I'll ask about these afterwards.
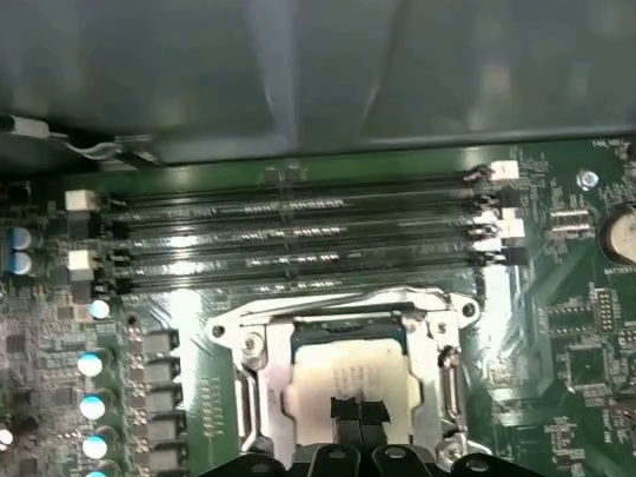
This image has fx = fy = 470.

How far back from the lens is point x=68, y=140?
approximately 150 millimetres
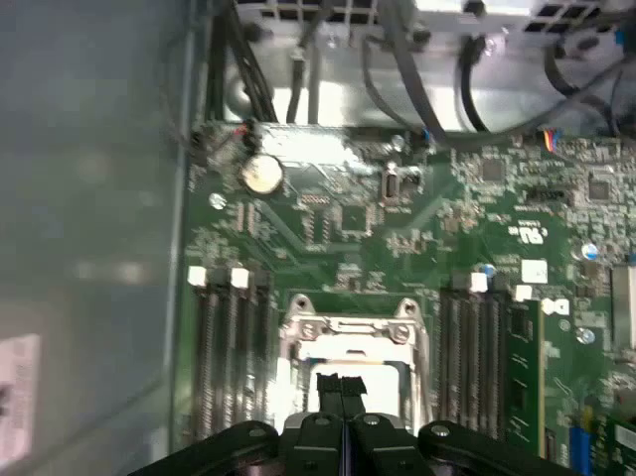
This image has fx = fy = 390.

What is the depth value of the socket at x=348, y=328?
approximately 198 millimetres
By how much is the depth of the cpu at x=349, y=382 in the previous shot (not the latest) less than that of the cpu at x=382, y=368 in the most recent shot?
26 millimetres
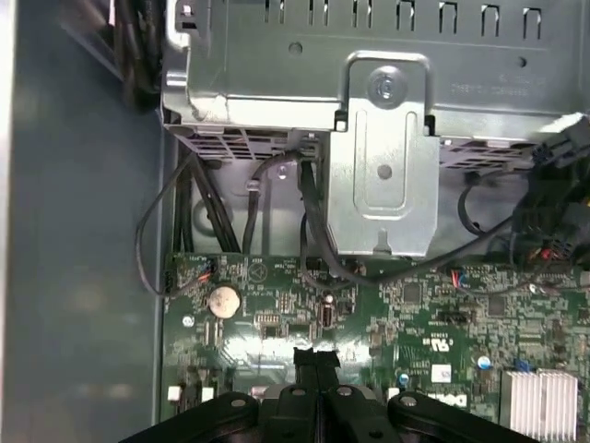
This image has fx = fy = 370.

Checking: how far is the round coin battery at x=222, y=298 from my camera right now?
approximately 234 millimetres
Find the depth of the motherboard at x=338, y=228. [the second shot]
approximately 207 millimetres
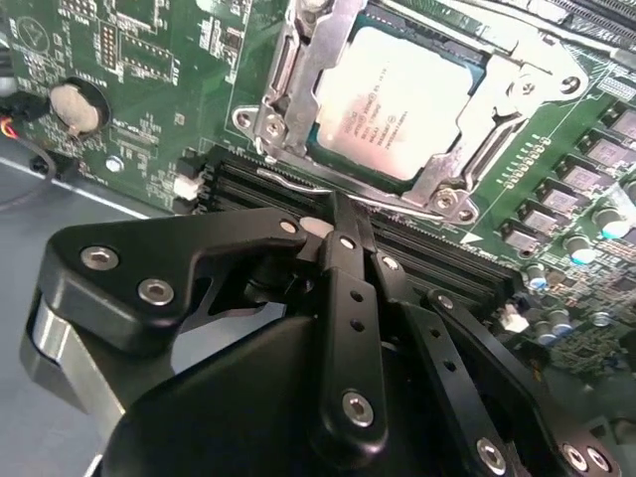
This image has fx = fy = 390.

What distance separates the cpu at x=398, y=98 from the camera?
approximately 127 millimetres
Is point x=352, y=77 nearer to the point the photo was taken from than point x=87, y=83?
yes
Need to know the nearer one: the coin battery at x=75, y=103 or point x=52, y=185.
the coin battery at x=75, y=103
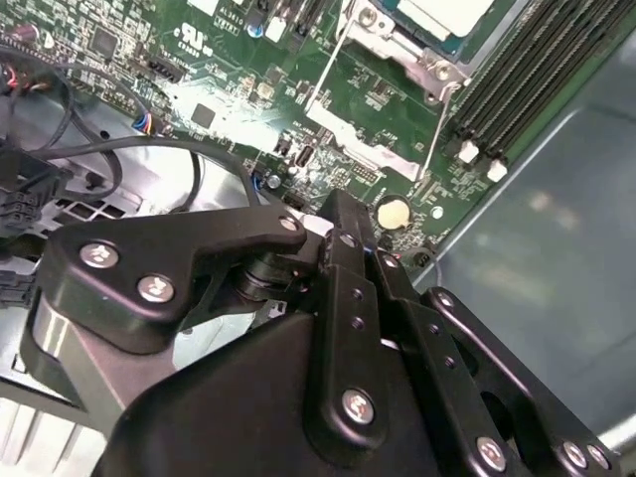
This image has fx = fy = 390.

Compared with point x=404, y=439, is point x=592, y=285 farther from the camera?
yes
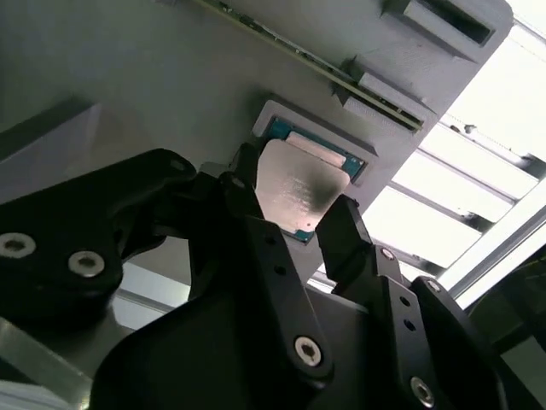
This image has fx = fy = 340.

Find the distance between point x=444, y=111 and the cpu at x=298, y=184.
approximately 74 millimetres
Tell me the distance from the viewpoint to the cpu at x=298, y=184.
approximately 158 millimetres
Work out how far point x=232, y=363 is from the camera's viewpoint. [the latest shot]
approximately 63 millimetres
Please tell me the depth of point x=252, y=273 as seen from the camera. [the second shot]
approximately 198 millimetres
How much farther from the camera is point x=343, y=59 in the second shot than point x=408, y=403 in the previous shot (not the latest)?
155 millimetres
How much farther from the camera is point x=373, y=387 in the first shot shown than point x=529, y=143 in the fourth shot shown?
33 millimetres
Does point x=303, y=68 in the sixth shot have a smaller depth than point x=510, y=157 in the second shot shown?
yes
